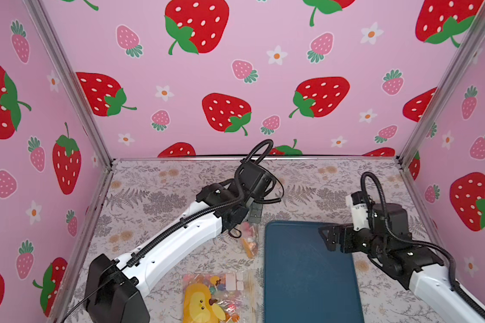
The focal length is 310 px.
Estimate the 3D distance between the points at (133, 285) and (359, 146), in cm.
107.7
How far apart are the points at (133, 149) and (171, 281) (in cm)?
56.8
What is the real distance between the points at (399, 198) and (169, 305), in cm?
86.4
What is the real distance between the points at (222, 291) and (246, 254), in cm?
13.8
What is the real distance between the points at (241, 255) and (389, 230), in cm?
47.9
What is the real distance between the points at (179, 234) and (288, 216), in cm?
63.3
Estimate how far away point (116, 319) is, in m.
0.448
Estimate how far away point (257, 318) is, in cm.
85.8
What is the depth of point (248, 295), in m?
0.897
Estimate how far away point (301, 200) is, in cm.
111.7
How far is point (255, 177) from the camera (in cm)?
61.0
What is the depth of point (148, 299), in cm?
89.4
